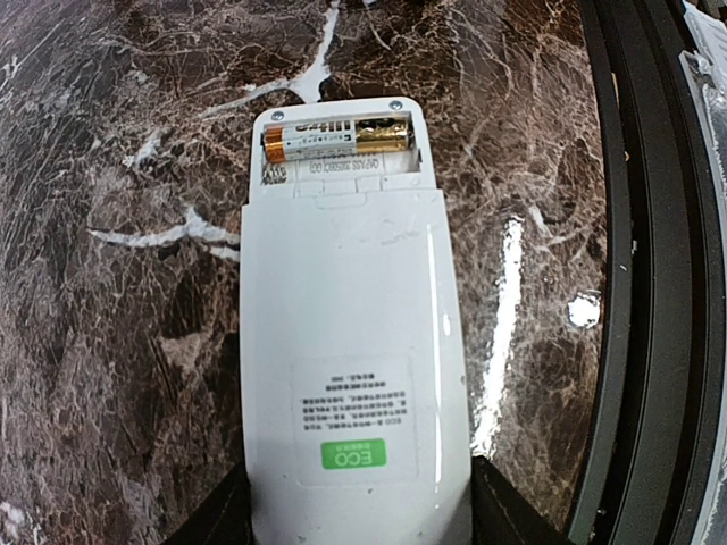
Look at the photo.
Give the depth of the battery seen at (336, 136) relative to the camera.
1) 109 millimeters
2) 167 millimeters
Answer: 1) 109 millimeters
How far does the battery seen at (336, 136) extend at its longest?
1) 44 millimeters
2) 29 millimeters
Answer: 1) 44 millimeters
